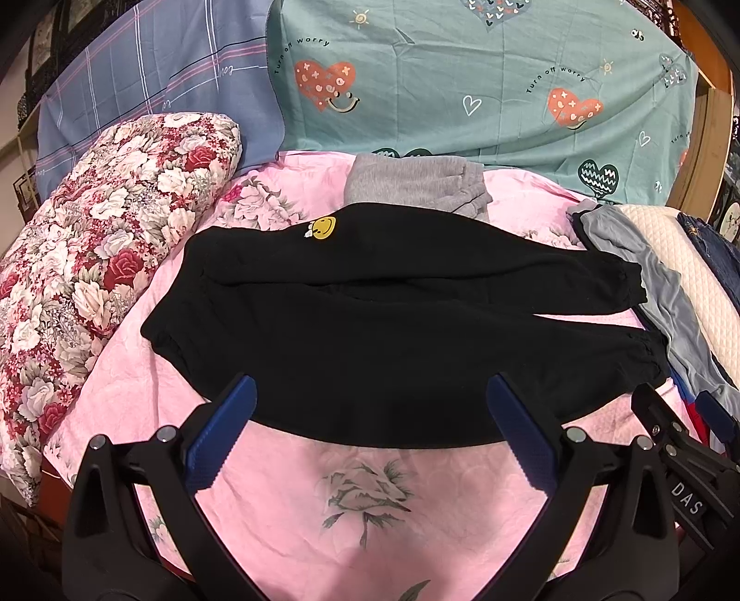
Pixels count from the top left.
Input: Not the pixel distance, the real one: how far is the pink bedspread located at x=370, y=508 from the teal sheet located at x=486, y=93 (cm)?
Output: Looks like 73.4 centimeters.
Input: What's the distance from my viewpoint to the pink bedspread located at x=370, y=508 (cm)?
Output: The camera is 18.8 centimeters from the pink bedspread located at x=370, y=508.
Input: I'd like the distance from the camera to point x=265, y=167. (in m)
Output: Depth: 0.591 meters.
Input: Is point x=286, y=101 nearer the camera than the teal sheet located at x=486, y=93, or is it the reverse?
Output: The teal sheet located at x=486, y=93, it seems.
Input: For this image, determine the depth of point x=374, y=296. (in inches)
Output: Maybe 13.8 inches.
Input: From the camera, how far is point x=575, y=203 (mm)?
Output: Its depth is about 536 millimeters.
